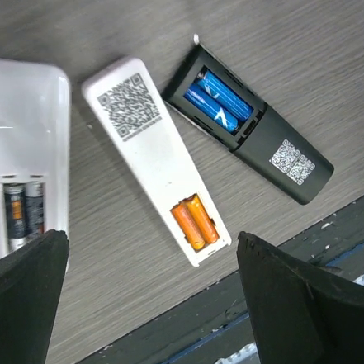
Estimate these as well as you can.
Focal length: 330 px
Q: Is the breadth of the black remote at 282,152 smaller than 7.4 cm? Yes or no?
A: yes
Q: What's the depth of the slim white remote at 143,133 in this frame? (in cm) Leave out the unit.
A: 18.2
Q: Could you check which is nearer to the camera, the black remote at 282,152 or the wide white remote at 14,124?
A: wide white remote
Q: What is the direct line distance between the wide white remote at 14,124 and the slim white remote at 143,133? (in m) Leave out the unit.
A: 0.067
